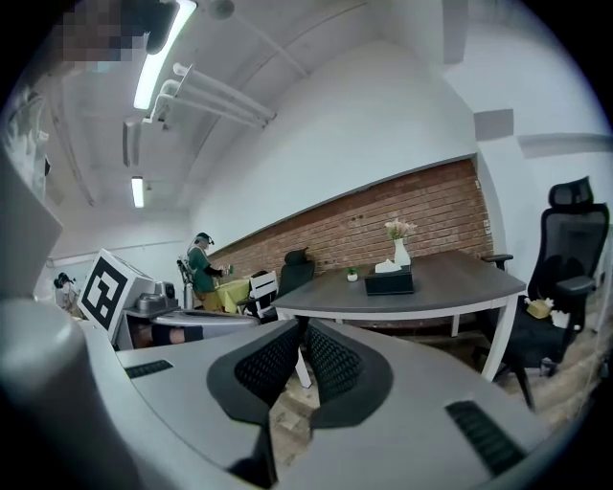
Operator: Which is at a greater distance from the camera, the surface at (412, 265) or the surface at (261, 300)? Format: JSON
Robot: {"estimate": "surface at (261, 300)"}
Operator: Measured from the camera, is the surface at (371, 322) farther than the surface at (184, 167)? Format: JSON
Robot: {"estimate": false}
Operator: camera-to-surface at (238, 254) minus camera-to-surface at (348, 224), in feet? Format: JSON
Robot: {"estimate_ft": 3.6}
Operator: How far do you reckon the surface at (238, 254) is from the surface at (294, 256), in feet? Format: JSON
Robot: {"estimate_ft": 4.7}
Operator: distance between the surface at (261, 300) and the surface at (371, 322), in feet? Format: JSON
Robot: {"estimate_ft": 3.9}
